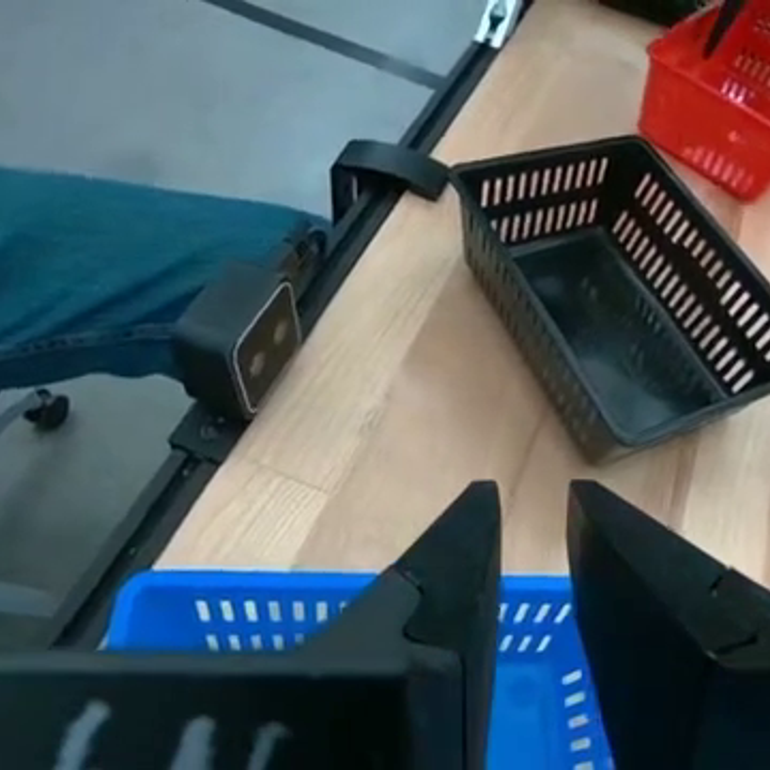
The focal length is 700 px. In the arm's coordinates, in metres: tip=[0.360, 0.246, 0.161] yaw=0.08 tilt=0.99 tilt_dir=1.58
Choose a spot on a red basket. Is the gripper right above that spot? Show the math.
Red basket: pixel (745, 146)
Where the gripper would land: (446, 720)
Offset right in the picture ~ 0.161 m
Offset up in the picture ~ 0.293 m
Picture right, in the arm's axes = (cos(yaw), sin(yaw)) = (cos(0.08), sin(0.08)) = (0.997, 0.080)
Picture up, in the arm's axes = (-sin(yaw), cos(yaw)) = (-0.080, 0.997)
Move = offset right * picture right + offset up * picture up = 0.161 * (0.997, 0.080) + 0.293 * (-0.080, 0.997) = (0.137, 0.305) m
New position = tip + move = (0.360, 0.246) + (0.137, 0.305) = (0.497, 0.551) m
Length of the move = sqrt(0.137**2 + 0.305**2) = 0.334 m
Lined up (within 0.02 m)? 0.334 >= 0.02, so no
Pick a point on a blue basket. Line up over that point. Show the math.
Blue basket: pixel (185, 610)
Where the gripper would land: (446, 720)
Offset right in the picture ~ -0.080 m
Offset up in the picture ~ 0.017 m
Picture right, in the arm's axes = (cos(yaw), sin(yaw)) = (cos(0.08), sin(0.08)) = (0.997, 0.080)
Picture up, in the arm's axes = (-sin(yaw), cos(yaw)) = (-0.080, 0.997)
Move = offset right * picture right + offset up * picture up = -0.080 * (0.997, 0.080) + 0.017 * (-0.080, 0.997) = (-0.081, 0.011) m
New position = tip + move = (0.360, 0.246) + (-0.081, 0.011) = (0.279, 0.257) m
Length of the move = sqrt((-0.081)**2 + 0.011**2) = 0.082 m
Already lined up (within 0.02 m)? 0.082 >= 0.02, so no
